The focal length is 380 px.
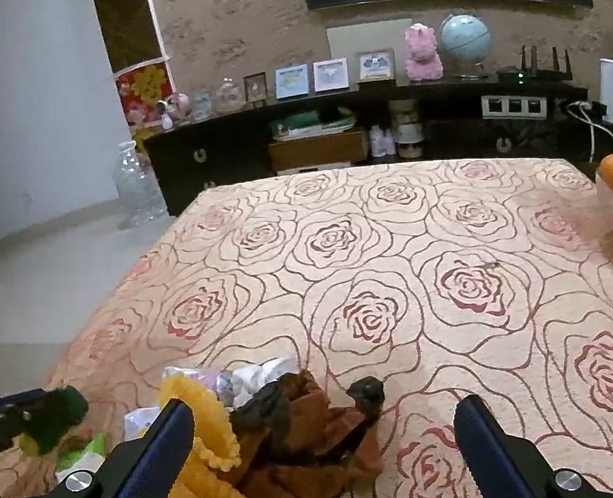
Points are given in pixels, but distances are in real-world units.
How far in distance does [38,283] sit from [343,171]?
179.9 cm

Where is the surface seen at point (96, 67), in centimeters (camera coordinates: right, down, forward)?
(-115.4, -104.7, 173.7)

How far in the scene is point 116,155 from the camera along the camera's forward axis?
6.611ft

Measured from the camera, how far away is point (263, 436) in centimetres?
15.5

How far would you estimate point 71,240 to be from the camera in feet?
6.63

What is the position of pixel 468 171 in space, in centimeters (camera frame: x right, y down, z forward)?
(24.0, -12.2, 53.5)

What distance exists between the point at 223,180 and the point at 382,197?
109.5cm

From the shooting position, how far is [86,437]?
0.782 feet

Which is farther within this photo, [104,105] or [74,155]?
[74,155]

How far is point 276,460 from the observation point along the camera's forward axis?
160mm

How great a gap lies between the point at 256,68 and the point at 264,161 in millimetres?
563

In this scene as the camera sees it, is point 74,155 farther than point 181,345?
Yes

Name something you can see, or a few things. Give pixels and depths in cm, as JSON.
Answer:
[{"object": "dark sideboard", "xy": [447, 139], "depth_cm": 119.2}]

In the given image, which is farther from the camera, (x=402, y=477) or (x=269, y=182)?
(x=269, y=182)

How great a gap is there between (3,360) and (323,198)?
142.8 cm

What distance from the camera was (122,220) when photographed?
6.700ft

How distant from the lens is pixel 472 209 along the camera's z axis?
1.400ft

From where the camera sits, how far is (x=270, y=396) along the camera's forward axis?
15.7 centimetres
